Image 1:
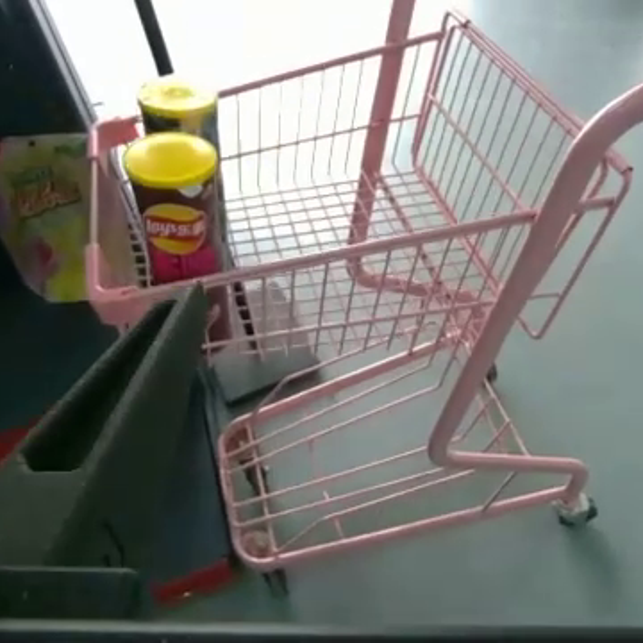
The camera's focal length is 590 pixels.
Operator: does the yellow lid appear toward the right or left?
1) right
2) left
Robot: 2
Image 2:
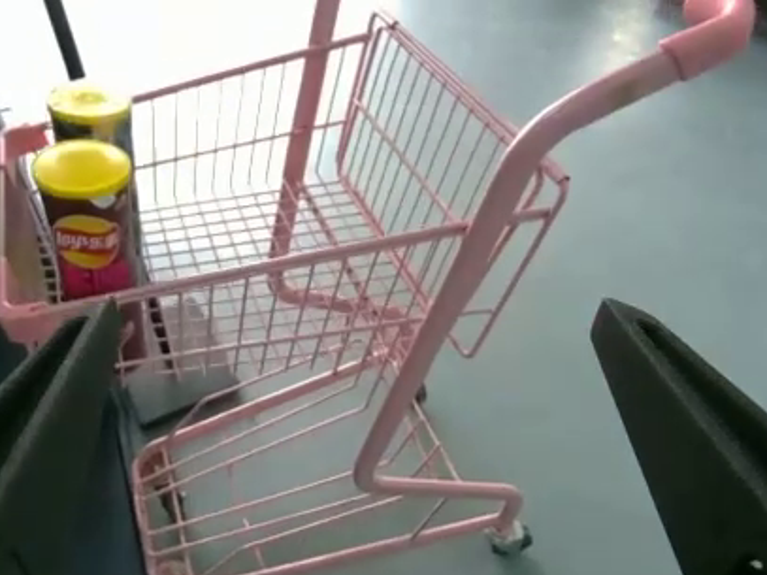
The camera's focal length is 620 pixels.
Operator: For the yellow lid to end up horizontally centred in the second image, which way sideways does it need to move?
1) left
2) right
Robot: 2
